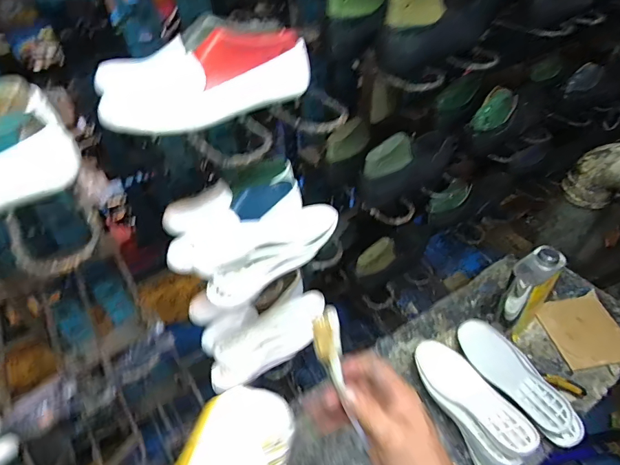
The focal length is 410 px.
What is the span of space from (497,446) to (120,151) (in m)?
1.263

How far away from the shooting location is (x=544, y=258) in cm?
76.7

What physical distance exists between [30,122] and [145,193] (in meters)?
1.069

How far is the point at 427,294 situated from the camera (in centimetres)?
168.3

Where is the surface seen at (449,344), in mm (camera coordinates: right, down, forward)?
(294, 236, 855)

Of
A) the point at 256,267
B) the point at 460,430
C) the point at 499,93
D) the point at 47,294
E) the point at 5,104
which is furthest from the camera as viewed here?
the point at 499,93

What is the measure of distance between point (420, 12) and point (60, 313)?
32.17 inches

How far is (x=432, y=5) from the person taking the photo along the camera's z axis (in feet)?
1.878

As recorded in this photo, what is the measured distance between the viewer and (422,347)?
811 millimetres

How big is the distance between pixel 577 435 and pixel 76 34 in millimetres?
1381

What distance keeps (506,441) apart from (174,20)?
2.705 ft

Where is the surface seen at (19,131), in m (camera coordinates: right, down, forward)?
(-0.272, -0.095, 0.397)

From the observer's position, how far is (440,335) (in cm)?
87.0

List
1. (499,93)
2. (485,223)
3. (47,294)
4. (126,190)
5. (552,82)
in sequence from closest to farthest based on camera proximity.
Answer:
(47,294) < (499,93) < (552,82) < (126,190) < (485,223)

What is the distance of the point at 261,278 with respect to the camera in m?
0.631

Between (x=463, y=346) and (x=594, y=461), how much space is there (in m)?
0.738

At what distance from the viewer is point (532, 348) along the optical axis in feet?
2.699

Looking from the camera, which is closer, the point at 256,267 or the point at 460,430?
the point at 256,267

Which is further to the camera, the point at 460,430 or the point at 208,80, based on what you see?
the point at 460,430

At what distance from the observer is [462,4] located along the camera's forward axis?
755 mm

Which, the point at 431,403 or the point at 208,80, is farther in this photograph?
the point at 431,403

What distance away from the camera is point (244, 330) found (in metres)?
0.814

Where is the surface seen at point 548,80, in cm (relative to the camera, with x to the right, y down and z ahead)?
(63.3, -40.3, 106.3)
